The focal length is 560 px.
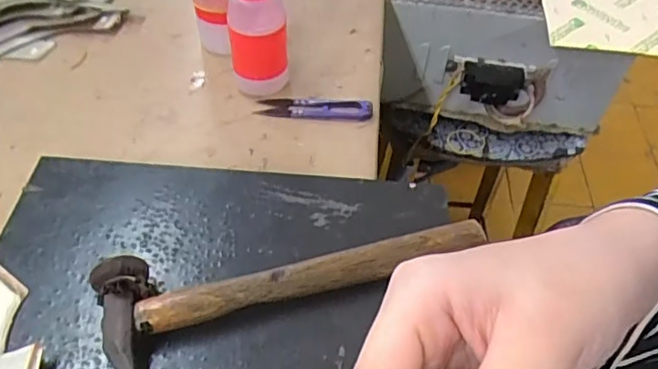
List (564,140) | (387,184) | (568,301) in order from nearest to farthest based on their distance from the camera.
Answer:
(568,301)
(387,184)
(564,140)

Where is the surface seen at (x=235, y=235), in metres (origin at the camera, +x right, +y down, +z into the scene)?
(-0.063, 0.034, 0.381)

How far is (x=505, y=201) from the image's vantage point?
1.321 metres

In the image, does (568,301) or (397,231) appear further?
(397,231)

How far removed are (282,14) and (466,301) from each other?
1.105ft

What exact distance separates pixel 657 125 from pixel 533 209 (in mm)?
934

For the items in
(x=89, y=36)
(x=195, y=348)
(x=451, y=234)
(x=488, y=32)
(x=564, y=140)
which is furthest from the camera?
(x=564, y=140)

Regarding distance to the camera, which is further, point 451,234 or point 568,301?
point 451,234

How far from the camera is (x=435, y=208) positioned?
40.0 centimetres

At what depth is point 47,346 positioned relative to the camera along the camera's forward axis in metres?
0.327

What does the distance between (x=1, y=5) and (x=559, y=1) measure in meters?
0.590

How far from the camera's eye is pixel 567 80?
688 mm

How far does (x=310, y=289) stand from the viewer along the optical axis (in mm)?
341

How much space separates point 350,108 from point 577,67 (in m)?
0.347

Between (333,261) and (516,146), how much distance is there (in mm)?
461

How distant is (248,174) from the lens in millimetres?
413

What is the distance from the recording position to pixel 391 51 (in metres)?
0.680

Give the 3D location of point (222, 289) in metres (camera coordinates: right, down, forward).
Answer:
(-0.063, 0.062, 0.332)

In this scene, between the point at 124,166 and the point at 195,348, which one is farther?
the point at 124,166

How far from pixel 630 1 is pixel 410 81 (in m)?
0.265

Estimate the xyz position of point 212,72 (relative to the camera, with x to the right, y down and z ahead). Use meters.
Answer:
(-0.106, -0.102, 0.515)

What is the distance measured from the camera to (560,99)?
2.315 feet

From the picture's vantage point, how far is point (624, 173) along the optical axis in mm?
1459
